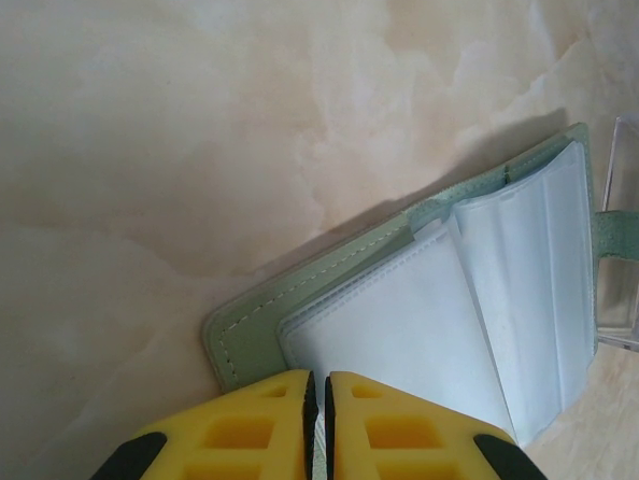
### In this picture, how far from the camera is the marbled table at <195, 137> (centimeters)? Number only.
7.9

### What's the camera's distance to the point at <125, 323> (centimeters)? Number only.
7.5

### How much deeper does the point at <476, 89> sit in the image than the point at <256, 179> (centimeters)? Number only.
4.2

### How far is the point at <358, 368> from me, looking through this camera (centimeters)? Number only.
10.4

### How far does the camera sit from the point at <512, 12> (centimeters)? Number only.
13.7

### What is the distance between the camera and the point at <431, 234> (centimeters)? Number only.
11.5

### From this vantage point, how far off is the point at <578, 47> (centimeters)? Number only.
16.7

